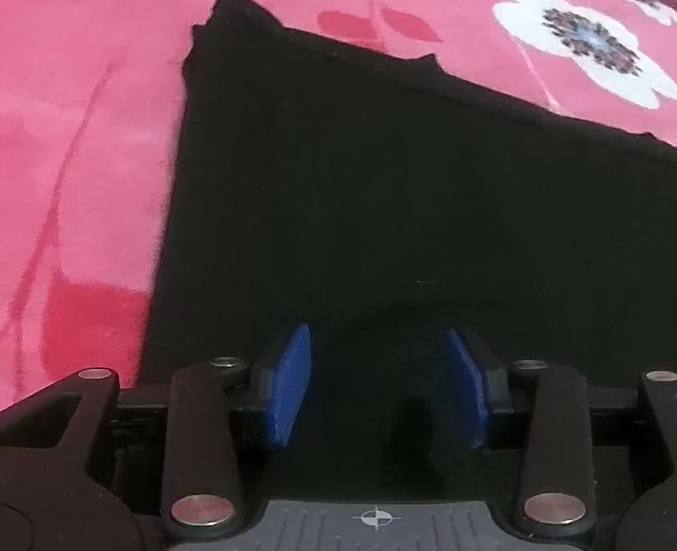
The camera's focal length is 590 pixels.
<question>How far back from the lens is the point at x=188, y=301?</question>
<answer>approx. 18.0 cm</answer>
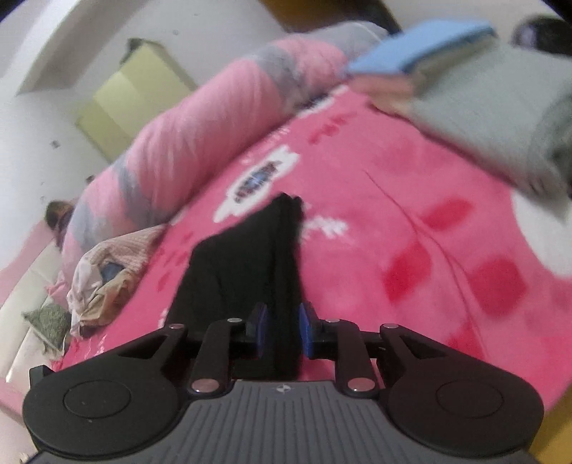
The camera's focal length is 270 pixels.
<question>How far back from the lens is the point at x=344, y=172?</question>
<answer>approx. 38.2 cm</answer>
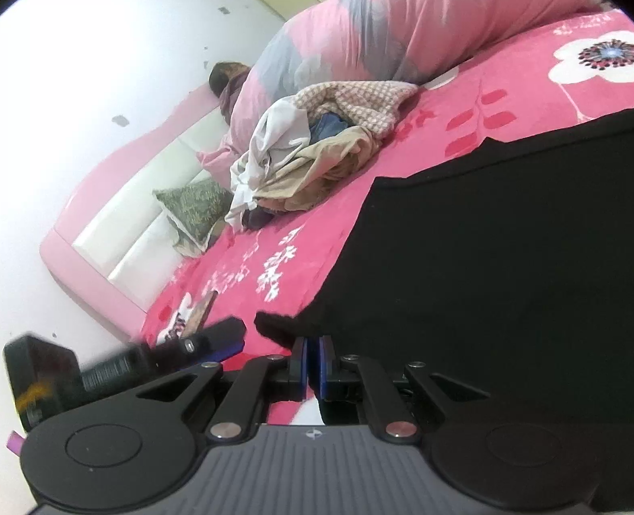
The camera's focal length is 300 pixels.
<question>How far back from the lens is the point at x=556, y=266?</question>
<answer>approx. 13.0 cm</answer>
